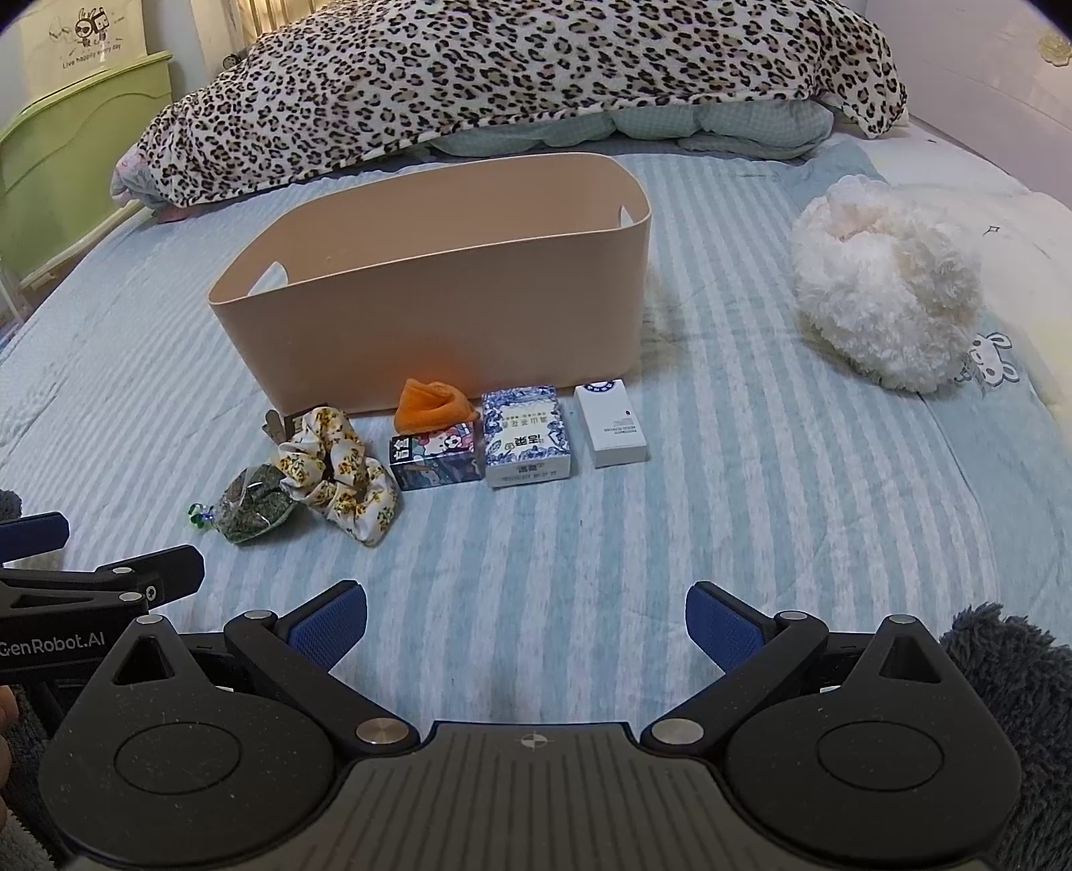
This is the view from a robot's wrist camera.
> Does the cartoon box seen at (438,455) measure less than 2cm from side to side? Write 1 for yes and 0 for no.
0
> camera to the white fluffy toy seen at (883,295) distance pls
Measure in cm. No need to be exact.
It's 27cm away.
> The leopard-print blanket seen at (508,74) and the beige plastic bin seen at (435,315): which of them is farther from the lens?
Farther: the leopard-print blanket
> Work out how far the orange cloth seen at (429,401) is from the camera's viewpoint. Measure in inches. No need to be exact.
Roughly 11in from the viewpoint.
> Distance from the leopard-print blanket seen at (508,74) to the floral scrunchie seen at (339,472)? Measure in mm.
I'd say 661mm.
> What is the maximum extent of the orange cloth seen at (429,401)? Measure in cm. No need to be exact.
Looks like 5cm.
